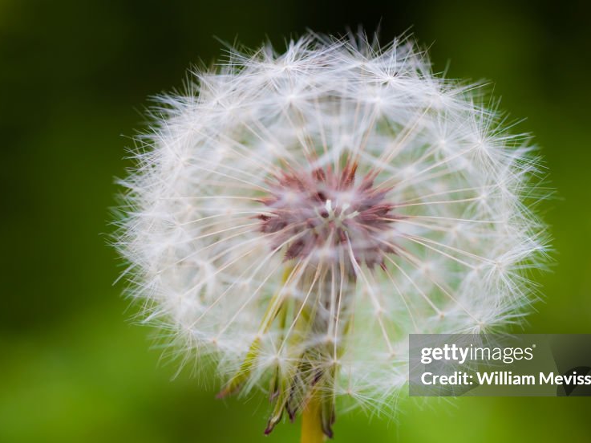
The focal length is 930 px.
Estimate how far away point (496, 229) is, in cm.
10.5
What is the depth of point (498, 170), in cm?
10.6
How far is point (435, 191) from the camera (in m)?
0.107
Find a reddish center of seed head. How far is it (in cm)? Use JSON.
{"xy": [329, 216], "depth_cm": 9.6}
